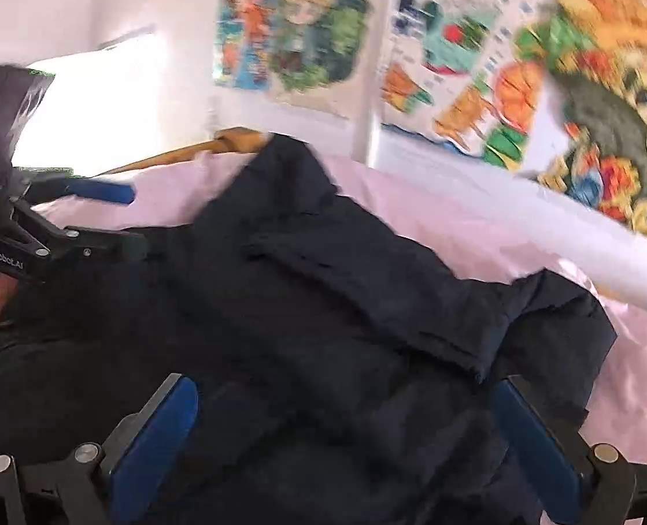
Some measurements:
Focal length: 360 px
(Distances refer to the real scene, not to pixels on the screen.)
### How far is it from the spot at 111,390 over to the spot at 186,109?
Around 103.9 centimeters.

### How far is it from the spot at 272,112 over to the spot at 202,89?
Around 34.1 centimeters.

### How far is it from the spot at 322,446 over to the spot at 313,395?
Around 4.7 centimeters.

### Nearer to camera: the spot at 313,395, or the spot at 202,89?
The spot at 313,395.

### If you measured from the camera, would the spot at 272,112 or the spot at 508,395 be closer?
The spot at 508,395.

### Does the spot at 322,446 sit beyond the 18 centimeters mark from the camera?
Yes.

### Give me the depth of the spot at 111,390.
Around 22.9 centimeters.

